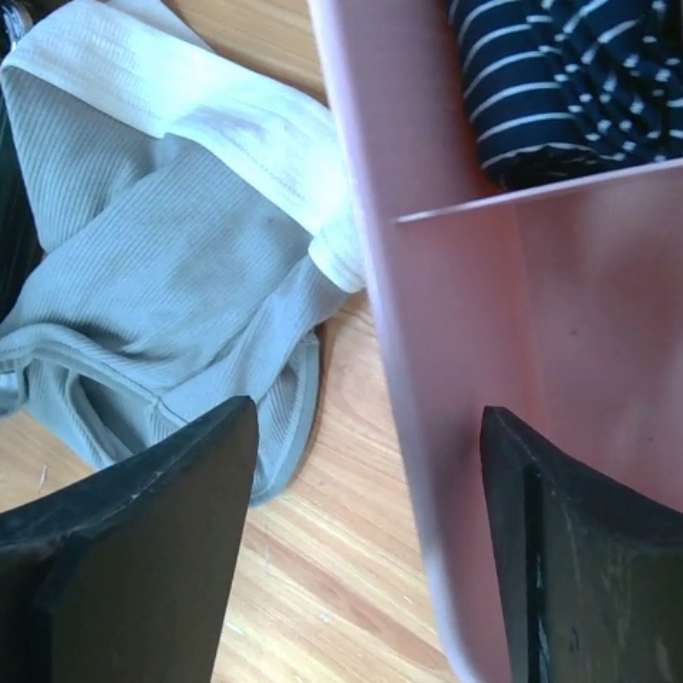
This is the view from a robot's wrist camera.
Operator: With respect to the gripper, is the pink tray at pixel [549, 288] located on the left or on the right?
1. right
2. left
Robot: 1. right
Operator: In this picture, the cloth at pixel [185, 170] is left of the gripper or right?
1. left
2. right
Robot: 1. left
Operator: How much reach is still needed along the approach axis to get level with the pink tray?
1. 0.9cm
2. 2.9cm
3. 1.6cm
4. 5.0cm
Robot: 4. 5.0cm
